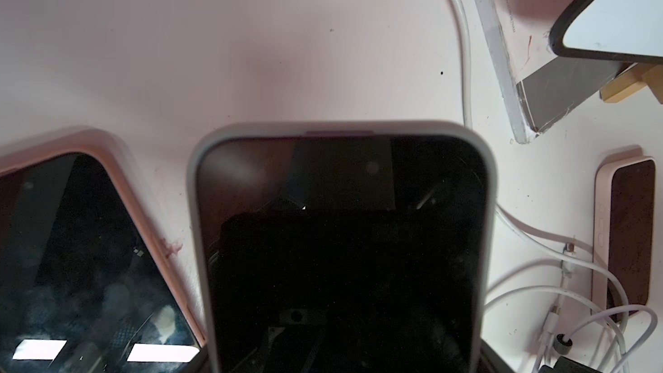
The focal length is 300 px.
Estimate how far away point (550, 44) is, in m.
0.167
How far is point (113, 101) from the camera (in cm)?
14.2
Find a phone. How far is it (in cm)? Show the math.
Location: (303, 329)
Endpoints: (202, 289), (484, 289)
Size in the image = 484 - 202 = 282 px
Physical size ≈ 6.8 cm
Depth = focal length · physical size / size in the image = 300 · 6.8 / 282 = 7.2 cm
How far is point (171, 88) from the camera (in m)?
0.150
